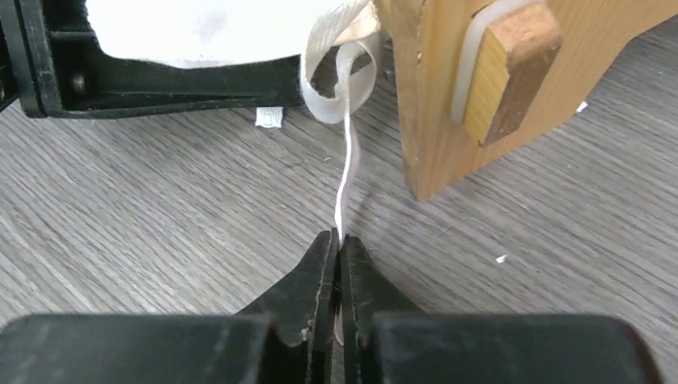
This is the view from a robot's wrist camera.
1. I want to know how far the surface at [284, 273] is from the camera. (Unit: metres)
Close to 0.156 metres.
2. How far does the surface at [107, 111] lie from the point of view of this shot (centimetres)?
Looks like 13.4 centimetres.
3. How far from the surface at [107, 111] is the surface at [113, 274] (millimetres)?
That's roughly 66 millimetres.
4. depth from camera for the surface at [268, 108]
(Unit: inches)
6.8 inches from the camera.
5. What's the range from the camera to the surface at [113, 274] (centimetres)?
The depth is 16.7 centimetres.
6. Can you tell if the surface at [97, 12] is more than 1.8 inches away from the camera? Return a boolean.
true
